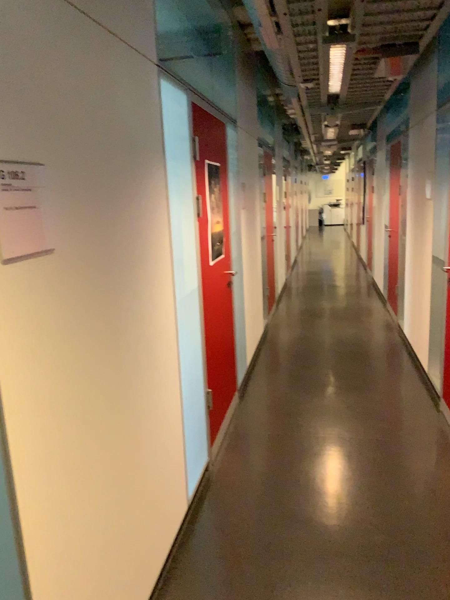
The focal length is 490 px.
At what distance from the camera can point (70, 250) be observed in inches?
53.6

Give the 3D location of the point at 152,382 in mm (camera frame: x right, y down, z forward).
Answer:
(-293, 362, 2023)

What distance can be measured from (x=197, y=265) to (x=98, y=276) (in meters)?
1.32

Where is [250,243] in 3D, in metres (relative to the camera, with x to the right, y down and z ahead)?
(0.25, -0.47, 4.66)

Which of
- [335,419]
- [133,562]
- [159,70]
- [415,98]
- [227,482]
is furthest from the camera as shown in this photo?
[415,98]

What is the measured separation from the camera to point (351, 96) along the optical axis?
3.68 m

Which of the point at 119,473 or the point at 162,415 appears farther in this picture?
the point at 162,415

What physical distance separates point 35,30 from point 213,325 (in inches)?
89.4

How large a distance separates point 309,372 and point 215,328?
144 cm

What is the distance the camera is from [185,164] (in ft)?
8.61

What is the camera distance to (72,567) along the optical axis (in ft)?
4.60

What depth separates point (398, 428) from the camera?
3359 millimetres

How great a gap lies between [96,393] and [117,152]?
0.80 metres

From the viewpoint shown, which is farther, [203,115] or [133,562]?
[203,115]

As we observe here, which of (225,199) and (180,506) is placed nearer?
(180,506)

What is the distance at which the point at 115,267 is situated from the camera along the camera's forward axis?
5.44ft

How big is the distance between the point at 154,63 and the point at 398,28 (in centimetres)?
112

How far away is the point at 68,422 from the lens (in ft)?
4.44

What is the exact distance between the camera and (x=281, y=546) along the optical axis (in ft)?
7.48

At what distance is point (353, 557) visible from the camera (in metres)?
2.19

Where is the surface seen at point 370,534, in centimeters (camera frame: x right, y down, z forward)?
(69, 114, 234)

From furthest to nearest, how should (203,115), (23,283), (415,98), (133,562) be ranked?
(415,98), (203,115), (133,562), (23,283)

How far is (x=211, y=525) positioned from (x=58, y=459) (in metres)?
1.39
